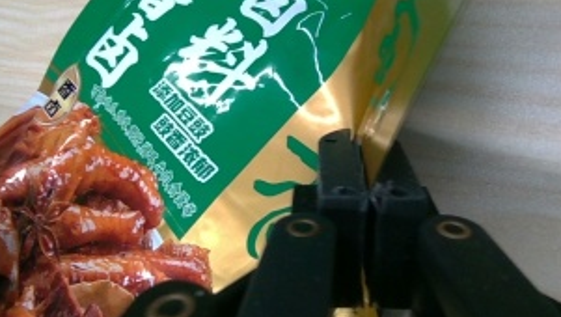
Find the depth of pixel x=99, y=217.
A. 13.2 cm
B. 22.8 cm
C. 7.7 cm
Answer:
A
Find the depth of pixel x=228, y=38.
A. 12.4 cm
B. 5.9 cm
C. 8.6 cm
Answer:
A
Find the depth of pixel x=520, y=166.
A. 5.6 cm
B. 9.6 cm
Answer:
B
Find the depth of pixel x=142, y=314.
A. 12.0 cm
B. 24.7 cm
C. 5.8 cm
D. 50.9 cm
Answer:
C
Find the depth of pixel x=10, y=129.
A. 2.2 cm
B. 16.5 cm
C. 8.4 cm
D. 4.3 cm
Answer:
B
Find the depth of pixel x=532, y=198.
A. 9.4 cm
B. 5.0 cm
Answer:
A
